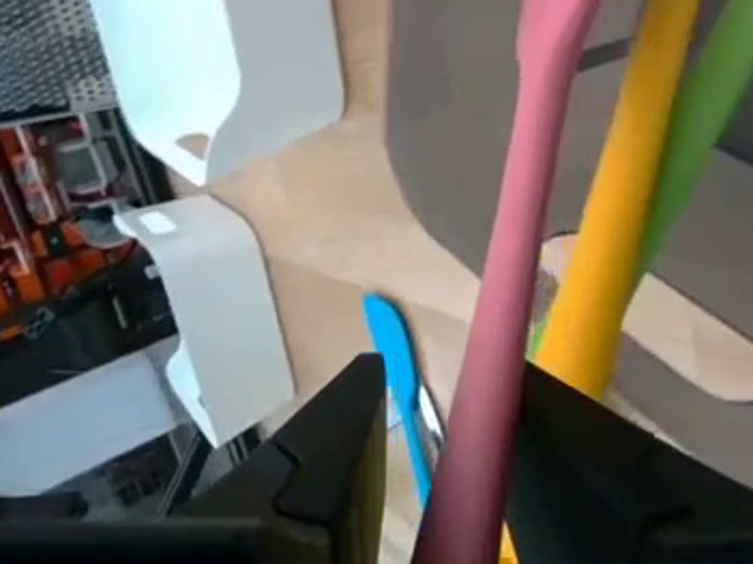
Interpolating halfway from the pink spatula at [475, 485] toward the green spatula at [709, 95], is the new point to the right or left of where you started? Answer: right
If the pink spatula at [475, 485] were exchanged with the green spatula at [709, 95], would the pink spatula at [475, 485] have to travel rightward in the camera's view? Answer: yes
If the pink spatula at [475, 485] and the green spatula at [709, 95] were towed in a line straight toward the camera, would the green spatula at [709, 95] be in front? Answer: no
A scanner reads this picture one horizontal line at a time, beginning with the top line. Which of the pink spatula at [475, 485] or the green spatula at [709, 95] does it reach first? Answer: the green spatula
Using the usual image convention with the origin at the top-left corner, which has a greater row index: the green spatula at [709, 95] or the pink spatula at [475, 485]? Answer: the pink spatula
